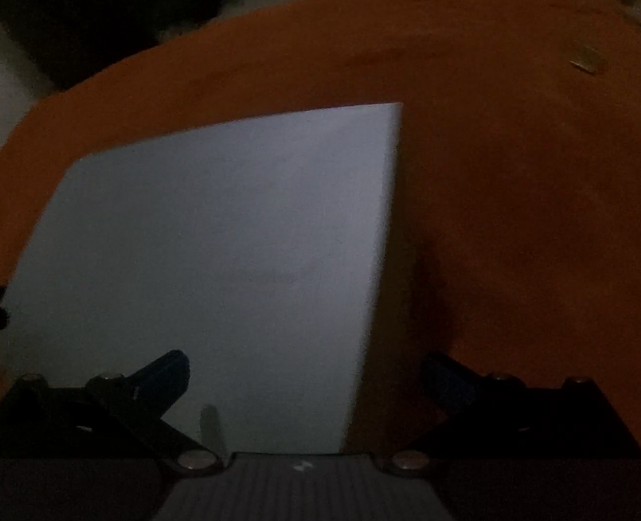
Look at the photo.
Along the viewing direction, how far away is the spot at pixel column 42, row 33, in inches?
Roughly 38.9 inches.
Quick one: depth of the spot at pixel column 274, row 58, in inches?
Roughly 13.6 inches.
which is nearer, the spot at pixel column 592, row 250 or the spot at pixel column 52, row 48
The spot at pixel column 592, row 250.
